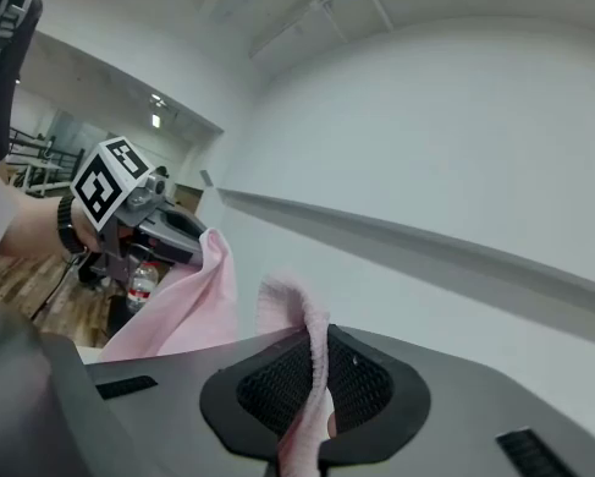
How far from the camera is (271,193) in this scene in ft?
3.754

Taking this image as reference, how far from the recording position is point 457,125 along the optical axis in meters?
0.480

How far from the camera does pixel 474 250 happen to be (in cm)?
44.0

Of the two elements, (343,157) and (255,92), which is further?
(255,92)

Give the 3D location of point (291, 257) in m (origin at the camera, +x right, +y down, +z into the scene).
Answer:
(-0.037, 0.112, 1.089)

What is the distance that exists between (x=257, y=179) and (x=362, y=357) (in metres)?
1.398

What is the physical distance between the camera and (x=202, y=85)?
1.626 metres

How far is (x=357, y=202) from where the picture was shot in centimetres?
71.2

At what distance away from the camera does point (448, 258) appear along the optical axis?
545mm

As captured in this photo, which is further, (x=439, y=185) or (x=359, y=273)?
(x=359, y=273)

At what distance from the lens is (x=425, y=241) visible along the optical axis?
61.8 centimetres

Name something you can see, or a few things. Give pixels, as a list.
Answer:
- shirt (171, 306)

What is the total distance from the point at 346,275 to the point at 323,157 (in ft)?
2.036

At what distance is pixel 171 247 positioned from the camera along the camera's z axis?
22.7 centimetres

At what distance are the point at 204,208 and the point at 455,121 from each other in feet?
7.311

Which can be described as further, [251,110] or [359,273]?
[251,110]

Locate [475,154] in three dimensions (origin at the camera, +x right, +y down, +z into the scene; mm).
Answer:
(595, -289, 424)

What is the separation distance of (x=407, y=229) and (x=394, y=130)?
456 mm
